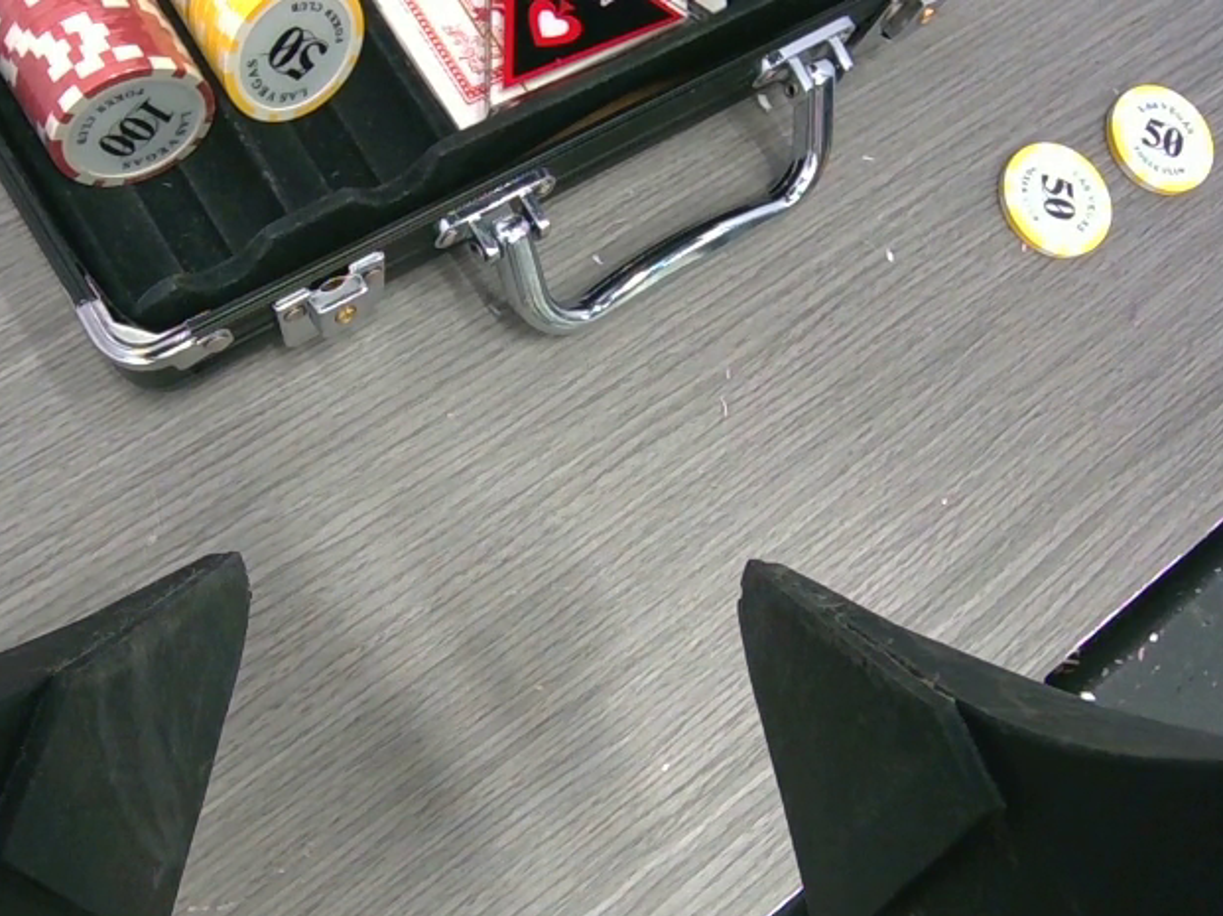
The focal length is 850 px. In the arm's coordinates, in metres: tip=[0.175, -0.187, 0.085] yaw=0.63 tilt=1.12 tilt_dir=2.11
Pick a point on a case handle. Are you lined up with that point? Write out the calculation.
Case handle: at (497, 221)
Going straight down, the gripper lands at: (443, 614)
Gap right in the picture ~ 0.008 m
Gap up in the picture ~ 0.092 m
Picture right, in the arm's axes = (cos(yaw), sin(yaw)) = (cos(0.63), sin(0.63)) = (0.808, 0.589)
Picture up, in the arm's axes = (-sin(yaw), cos(yaw)) = (-0.589, 0.808)
Move = gap right * picture right + gap up * picture up = 0.008 * (0.808, 0.589) + 0.092 * (-0.589, 0.808) = (-0.048, 0.079) m
Goal = tip + move = (0.175, -0.187) + (-0.048, 0.079) = (0.127, -0.108) m
Distance to move = sqrt((-0.048)**2 + 0.079**2) = 0.092 m
Lined up (within 0.02 m)? 0.092 >= 0.02, so no
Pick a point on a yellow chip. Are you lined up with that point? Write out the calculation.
Yellow chip: at (1054, 192)
Going straight down, the gripper lands at: (443, 614)
Gap right in the picture ~ 0.198 m
Gap up in the picture ~ 0.138 m
Picture right, in the arm's axes = (cos(yaw), sin(yaw)) = (cos(0.63), sin(0.63)) = (0.808, 0.589)
Picture up, in the arm's axes = (-sin(yaw), cos(yaw)) = (-0.589, 0.808)
Move = gap right * picture right + gap up * picture up = 0.198 * (0.808, 0.589) + 0.138 * (-0.589, 0.808) = (0.079, 0.228) m
Goal = tip + move = (0.175, -0.187) + (0.079, 0.228) = (0.254, 0.041) m
Distance to move = sqrt(0.079**2 + 0.228**2) = 0.241 m
Lined up (within 0.02 m)? 0.241 >= 0.02, so no
